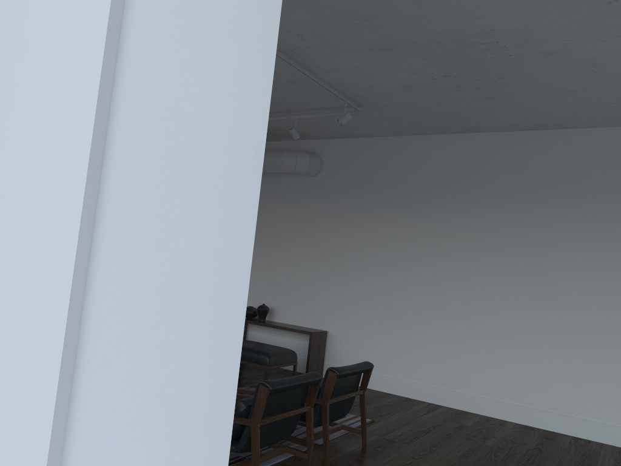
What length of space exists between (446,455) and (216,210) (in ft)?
13.7

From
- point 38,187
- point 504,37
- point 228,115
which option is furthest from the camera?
point 504,37

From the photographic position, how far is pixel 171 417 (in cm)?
85

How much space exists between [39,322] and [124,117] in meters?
0.81

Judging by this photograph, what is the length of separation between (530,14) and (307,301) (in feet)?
15.5

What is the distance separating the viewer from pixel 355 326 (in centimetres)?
693

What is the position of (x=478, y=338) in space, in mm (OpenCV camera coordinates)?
(1911, 1202, 6108)

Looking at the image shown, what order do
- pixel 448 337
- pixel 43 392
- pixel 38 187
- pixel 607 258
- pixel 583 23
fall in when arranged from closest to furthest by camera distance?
1. pixel 43 392
2. pixel 38 187
3. pixel 583 23
4. pixel 607 258
5. pixel 448 337

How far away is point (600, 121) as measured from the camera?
5.51 metres

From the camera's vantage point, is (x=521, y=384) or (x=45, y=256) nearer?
(x=45, y=256)

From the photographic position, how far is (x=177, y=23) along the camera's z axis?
0.81m

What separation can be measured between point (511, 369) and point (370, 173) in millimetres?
2932

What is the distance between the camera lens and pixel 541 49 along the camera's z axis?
4036mm

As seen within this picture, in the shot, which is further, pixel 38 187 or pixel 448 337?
pixel 448 337

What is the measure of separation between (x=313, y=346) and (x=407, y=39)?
4032 mm

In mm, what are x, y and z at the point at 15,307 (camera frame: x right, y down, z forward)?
(-762, 192, 1389)

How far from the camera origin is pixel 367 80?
199 inches

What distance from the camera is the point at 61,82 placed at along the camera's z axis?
1.40m

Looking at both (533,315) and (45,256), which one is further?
(533,315)

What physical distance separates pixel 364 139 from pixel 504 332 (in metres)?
3.00

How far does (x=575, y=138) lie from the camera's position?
19.1ft

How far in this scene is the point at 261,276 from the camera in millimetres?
7820

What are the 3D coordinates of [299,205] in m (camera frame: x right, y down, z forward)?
(-0.15, -0.38, 7.61)
